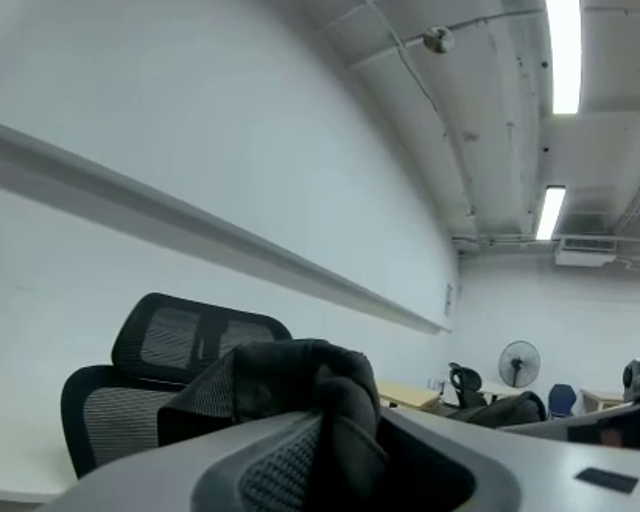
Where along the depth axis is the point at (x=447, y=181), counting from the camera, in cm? 240.5
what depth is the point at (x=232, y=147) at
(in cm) 93.1
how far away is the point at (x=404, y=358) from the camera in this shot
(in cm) 223.6
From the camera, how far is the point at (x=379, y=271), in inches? 67.1
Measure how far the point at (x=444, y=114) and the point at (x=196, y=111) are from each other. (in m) 2.047
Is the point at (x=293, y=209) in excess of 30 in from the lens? yep
